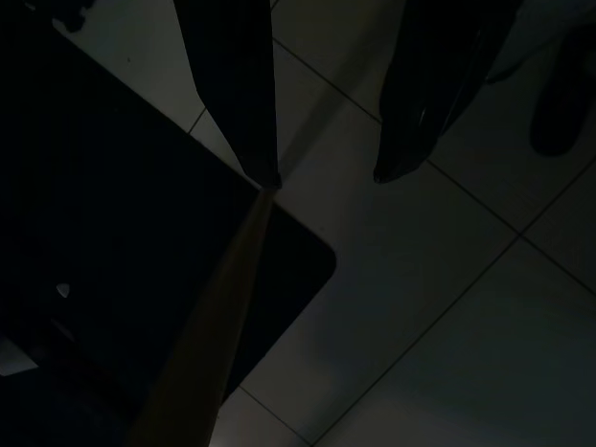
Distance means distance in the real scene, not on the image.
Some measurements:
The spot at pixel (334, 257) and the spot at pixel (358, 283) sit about 61 millimeters from each other.
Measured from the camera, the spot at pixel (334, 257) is 631 millimeters away.
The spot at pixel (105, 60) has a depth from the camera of 627 millimeters.
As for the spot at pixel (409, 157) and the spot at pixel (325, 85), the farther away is the spot at pixel (325, 85).
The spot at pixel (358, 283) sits 636 millimeters from the camera.
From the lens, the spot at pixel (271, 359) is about 675 millimeters away.
